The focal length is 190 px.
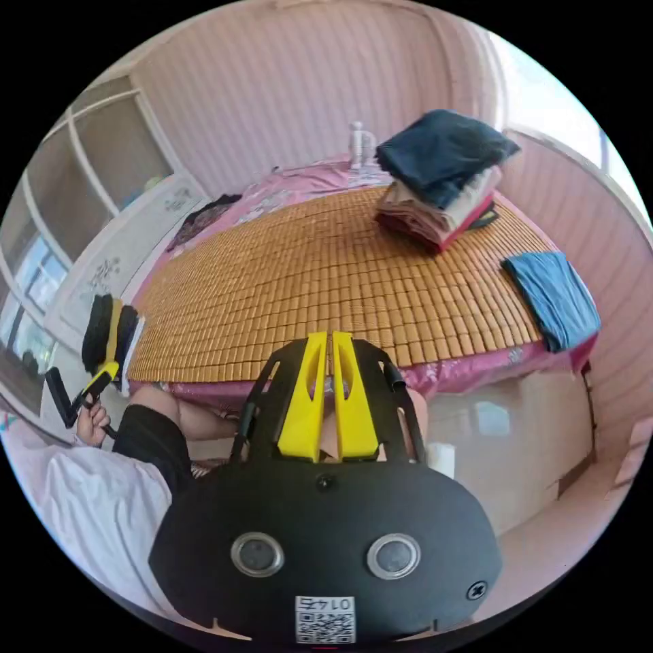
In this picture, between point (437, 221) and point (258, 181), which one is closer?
point (437, 221)

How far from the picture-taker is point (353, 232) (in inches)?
20.36

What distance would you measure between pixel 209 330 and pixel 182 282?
1.459 feet

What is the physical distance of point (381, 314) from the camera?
1.157 feet

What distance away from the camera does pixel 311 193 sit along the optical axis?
79.3cm

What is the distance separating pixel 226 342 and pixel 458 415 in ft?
2.75

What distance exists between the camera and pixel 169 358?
1.506 feet

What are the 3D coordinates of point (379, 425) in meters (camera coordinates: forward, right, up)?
(0.064, 0.019, -0.034)

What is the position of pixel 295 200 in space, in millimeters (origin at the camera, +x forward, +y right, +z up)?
(793, -161, 651)

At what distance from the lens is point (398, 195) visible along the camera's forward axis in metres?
0.36

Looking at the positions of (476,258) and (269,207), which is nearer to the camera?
(476,258)

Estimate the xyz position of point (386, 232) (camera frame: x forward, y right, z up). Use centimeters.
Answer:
(47.9, 16.3, 28.3)

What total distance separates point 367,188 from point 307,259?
1.711ft

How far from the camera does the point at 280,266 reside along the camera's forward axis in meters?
0.52

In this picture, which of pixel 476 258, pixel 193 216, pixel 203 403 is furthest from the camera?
pixel 193 216

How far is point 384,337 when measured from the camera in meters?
0.33

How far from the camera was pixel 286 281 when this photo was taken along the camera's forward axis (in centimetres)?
47.4

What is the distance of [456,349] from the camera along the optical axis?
280mm

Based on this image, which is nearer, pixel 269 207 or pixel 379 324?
pixel 379 324

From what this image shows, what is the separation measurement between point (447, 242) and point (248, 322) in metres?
0.51

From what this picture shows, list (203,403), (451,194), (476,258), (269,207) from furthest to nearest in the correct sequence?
(269,207) > (203,403) > (476,258) > (451,194)

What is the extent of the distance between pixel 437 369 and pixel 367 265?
0.905 ft

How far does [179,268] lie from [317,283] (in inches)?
34.49
